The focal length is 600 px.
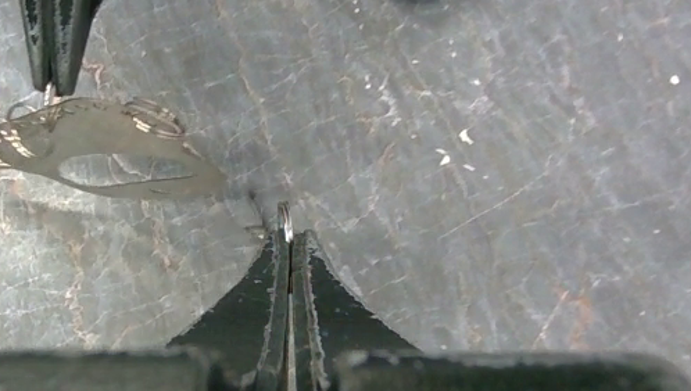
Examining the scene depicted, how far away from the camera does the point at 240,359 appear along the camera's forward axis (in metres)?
0.07

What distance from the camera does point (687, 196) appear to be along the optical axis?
461 mm

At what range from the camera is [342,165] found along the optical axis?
385 mm

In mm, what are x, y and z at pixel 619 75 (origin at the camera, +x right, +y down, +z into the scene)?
(212, -94, 480)

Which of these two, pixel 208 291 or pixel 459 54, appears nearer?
pixel 208 291

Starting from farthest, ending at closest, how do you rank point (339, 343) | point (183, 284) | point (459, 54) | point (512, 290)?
point (459, 54) → point (512, 290) → point (183, 284) → point (339, 343)

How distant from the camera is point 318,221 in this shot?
0.37 meters

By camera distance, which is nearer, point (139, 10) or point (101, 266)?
point (101, 266)

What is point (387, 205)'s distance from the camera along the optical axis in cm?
38.7

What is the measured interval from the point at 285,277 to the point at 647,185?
414 mm

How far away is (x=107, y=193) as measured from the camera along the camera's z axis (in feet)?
1.10

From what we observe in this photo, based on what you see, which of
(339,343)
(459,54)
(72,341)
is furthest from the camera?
(459,54)

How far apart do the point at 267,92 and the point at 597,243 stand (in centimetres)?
24.7

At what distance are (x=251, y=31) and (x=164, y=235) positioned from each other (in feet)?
0.49

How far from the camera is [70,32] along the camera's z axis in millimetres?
176

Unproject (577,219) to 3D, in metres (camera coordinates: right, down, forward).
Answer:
(0.159, 0.016, 0.427)

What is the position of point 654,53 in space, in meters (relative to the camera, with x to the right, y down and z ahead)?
(0.248, -0.115, 0.498)

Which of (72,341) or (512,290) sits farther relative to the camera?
(512,290)

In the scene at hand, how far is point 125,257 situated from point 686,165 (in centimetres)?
40.8

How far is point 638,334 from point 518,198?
0.12 metres

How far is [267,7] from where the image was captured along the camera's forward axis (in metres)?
0.41

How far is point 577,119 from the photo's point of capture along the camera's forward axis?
454 millimetres

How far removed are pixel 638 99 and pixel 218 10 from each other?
0.33 m
